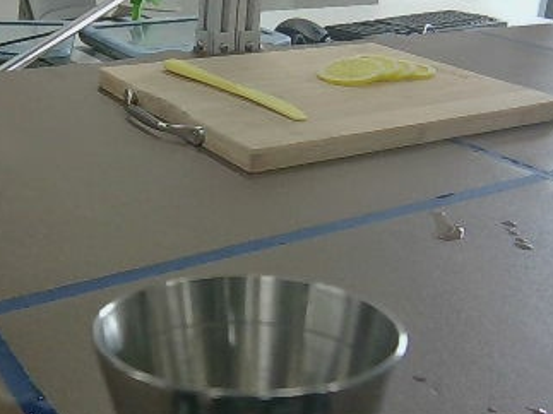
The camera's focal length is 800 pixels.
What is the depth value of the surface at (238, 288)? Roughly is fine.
From where the picture was taken, the surface at (238, 288) is about 0.19 meters away.
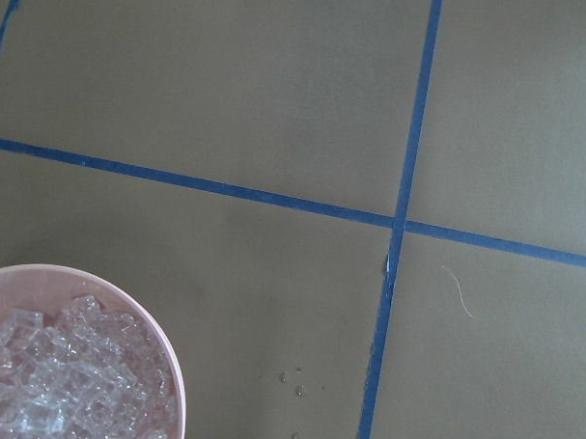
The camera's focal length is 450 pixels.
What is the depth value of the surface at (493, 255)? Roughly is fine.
From where the picture was taken, the surface at (493, 255) is about 0.39 meters away.
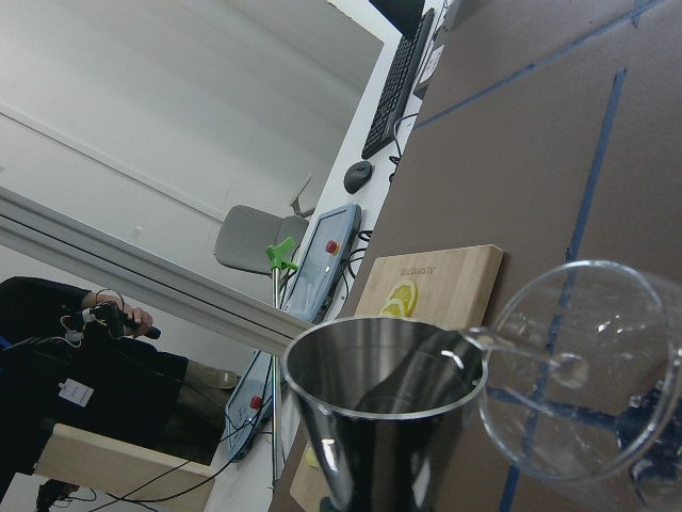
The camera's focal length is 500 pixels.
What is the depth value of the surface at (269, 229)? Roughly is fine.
From where the picture was taken, the surface at (269, 229) is about 2.18 meters away.
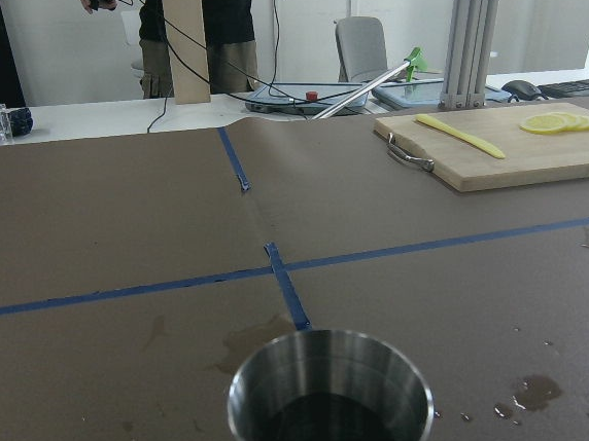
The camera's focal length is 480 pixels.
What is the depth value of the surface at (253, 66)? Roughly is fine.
From where the picture was taken, the surface at (253, 66) is about 1.70 meters away.
